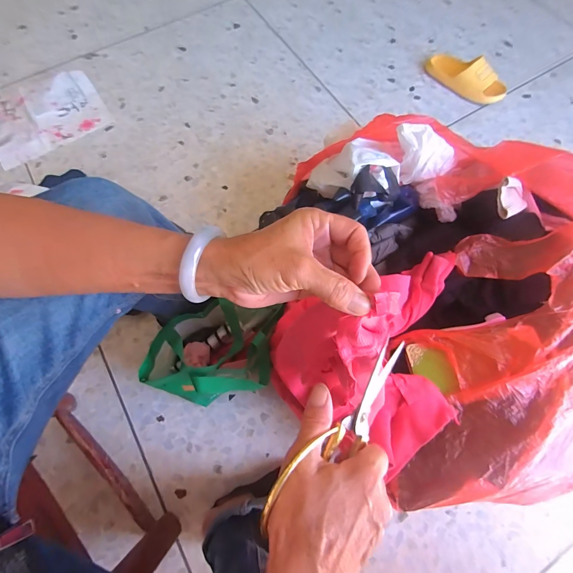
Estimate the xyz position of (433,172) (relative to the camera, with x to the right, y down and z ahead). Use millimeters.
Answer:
(265, -205, 544)

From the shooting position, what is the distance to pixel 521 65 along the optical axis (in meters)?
1.032

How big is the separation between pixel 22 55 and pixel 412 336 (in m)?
1.611

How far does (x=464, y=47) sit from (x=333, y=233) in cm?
125.9

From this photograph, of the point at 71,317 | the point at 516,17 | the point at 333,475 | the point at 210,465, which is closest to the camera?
the point at 333,475

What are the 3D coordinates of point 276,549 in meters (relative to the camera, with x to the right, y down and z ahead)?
(-0.007, 0.168, 0.193)

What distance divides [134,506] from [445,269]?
71.8 centimetres

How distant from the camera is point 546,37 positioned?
106.2 centimetres

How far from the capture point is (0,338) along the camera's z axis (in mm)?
267

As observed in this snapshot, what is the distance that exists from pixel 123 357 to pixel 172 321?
10.97 inches

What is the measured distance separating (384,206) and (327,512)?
51.4cm

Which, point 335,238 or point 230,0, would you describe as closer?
point 335,238

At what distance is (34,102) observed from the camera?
3.134 ft

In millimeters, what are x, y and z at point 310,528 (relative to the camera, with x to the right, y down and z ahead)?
(15, 157, 195)

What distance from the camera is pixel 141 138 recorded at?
0.907 metres

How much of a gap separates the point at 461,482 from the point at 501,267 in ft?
1.192

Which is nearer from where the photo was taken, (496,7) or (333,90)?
(333,90)

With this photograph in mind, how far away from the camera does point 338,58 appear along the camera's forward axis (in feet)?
3.362

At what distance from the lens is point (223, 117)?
3.085ft

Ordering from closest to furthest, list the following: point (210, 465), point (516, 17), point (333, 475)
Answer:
point (333, 475)
point (210, 465)
point (516, 17)

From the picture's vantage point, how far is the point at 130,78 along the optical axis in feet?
3.326

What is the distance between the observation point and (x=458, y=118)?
945mm

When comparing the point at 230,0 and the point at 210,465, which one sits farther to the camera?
the point at 230,0
